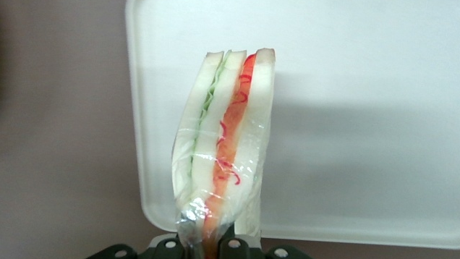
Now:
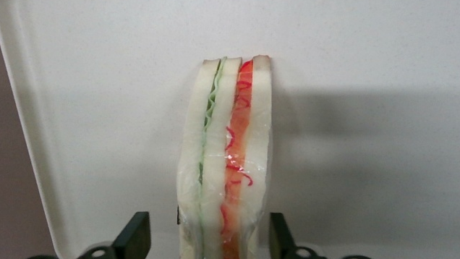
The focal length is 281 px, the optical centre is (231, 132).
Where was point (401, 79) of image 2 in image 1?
[422, 83]
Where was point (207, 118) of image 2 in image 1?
moved
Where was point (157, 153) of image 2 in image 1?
hidden
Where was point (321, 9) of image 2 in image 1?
[373, 31]
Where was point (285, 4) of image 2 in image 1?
[348, 26]
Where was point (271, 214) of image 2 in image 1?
on the gripper
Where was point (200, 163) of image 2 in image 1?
moved
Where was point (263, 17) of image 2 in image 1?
[332, 34]
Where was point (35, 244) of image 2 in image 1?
[120, 203]
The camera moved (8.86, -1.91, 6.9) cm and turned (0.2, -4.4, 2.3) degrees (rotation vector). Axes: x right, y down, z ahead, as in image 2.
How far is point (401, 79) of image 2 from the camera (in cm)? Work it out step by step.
Same point in image 1: (422, 83)
Lens distortion: small
Without the rotation = (422, 83) rotated by (-0.2, 4.4, -2.3) degrees = (453, 73)
Shift in x = 453 − 401 = 52 px
Pixels from centre = 453 − 231 = 222 px
Depth = (focal length × move right − pixels from centre × move ahead) ÷ shift = (281 × 8.86 − 222 × 6.9) ÷ 52 = (2489.66 − 1531.8) ÷ 52 = 957.86 ÷ 52 = 18.4 cm
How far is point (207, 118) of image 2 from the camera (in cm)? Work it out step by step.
Same point in image 1: it moved, so can't triangulate
Estimated depth ≈ 14.7 cm
